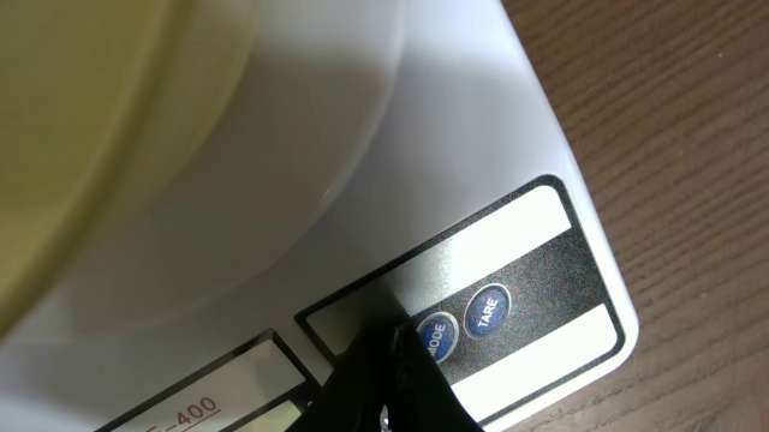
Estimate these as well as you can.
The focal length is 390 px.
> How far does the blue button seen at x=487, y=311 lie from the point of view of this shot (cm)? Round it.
roughly 9 cm
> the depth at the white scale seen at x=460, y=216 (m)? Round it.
roughly 0.09 m
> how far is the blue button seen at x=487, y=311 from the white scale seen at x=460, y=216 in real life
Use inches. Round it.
roughly 1 in
